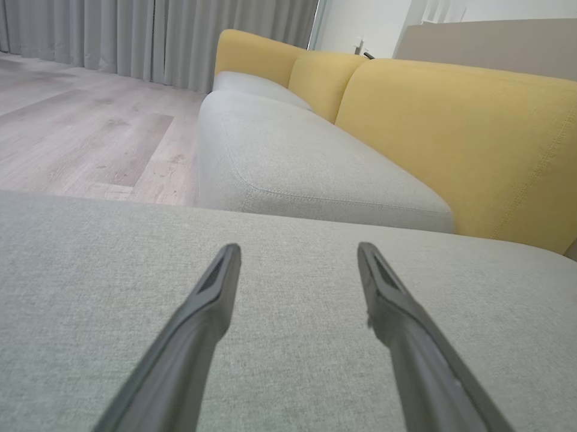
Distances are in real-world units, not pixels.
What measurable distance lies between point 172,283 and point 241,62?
2.714 metres

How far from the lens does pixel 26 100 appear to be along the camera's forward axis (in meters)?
1.659

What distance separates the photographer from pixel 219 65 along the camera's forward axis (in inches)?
101.28

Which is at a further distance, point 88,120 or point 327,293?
point 88,120

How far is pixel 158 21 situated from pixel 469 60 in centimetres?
294.0

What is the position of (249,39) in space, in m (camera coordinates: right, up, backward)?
(-0.326, 1.467, -2.491)

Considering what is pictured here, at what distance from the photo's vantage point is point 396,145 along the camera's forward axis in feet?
3.413

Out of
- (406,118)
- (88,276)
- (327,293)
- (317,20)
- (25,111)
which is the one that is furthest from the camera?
(317,20)

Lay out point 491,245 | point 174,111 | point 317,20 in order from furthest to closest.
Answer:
point 317,20
point 174,111
point 491,245

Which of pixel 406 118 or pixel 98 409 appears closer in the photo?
pixel 98 409

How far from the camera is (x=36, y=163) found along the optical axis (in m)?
1.070

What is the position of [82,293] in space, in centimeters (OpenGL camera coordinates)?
(-12.9, -4.8, -18.2)

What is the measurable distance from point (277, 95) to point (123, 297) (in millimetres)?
1782

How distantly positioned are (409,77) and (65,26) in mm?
3313

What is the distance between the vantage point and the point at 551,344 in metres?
0.237

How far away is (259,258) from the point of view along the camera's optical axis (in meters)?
0.258

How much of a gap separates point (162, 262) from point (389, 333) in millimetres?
191

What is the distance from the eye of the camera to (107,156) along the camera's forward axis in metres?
1.268

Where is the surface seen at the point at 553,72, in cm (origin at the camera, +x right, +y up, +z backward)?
(80.2, 43.6, -84.8)

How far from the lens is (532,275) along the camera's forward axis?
1.213ft

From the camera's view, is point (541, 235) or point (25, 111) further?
point (25, 111)

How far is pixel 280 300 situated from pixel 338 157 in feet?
1.794

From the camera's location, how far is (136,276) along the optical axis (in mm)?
205
